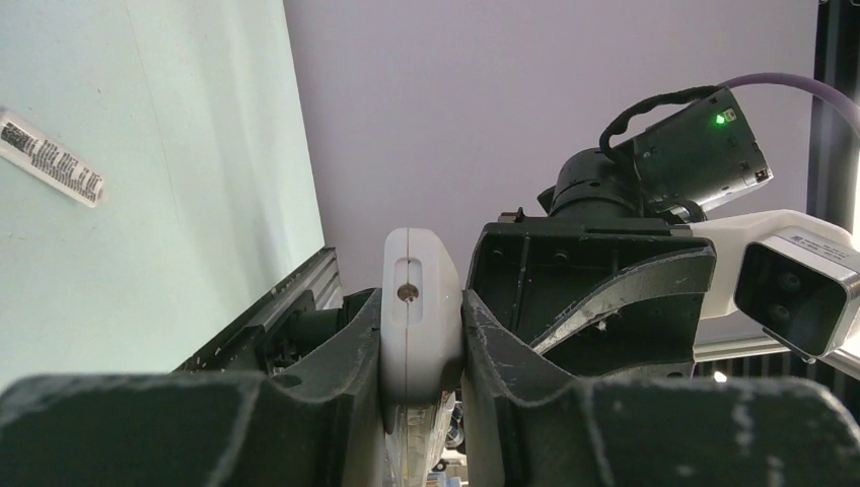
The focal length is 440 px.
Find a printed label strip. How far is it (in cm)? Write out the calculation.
Location: (52, 156)
Opposite edges: (36, 177), (57, 143)
Size in the image = √((57 − 36)² + (177 − 143)²) = 40 px
True size ≈ 2.2 cm
Depth = focal length × true size ÷ size in the image = 440 × 2.2 ÷ 40 = 24.2 cm
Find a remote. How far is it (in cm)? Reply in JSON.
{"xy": [421, 305], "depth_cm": 10.2}
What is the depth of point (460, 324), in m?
0.11
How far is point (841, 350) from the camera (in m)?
0.18
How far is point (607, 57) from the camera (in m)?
0.76
